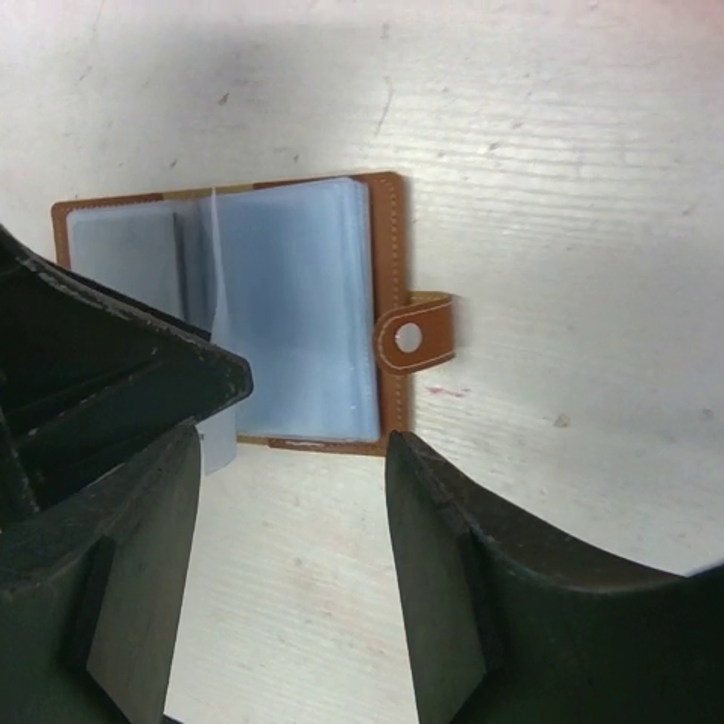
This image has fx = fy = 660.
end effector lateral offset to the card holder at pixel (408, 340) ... right: 3.9 cm
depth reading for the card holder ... 22.1 cm
